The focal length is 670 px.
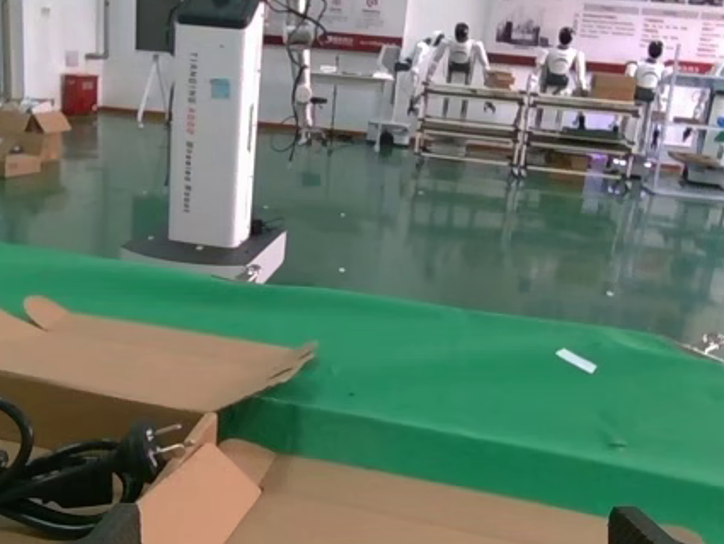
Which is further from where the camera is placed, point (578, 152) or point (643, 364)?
point (578, 152)

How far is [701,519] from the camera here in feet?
1.541

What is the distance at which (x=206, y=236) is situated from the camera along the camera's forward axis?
102.94 inches

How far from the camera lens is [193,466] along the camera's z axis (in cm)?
37.4

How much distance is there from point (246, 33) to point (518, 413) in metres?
2.113

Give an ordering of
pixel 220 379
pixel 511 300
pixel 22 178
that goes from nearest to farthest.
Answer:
pixel 220 379
pixel 511 300
pixel 22 178

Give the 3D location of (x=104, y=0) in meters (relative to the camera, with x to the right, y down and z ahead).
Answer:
(-2.659, -2.800, 6.620)

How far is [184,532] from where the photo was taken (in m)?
0.345

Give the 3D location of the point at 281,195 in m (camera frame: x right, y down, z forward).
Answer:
(-0.560, -0.534, 4.605)

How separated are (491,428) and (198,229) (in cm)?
222.0

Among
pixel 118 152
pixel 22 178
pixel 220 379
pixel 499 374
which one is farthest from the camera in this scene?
pixel 118 152

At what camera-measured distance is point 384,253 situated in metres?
3.655

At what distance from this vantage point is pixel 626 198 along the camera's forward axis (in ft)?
18.062

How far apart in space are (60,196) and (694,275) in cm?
384.9

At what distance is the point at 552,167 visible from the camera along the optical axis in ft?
19.919

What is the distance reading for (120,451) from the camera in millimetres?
381

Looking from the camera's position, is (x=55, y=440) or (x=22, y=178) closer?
(x=55, y=440)

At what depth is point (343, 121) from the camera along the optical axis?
6.518 meters

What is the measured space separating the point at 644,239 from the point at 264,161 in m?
2.959

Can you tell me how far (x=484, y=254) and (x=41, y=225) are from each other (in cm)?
248.0

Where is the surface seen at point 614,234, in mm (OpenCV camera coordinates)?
(1656, -251, 4484)

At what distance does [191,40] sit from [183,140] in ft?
1.224

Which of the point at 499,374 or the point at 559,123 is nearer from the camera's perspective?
the point at 499,374
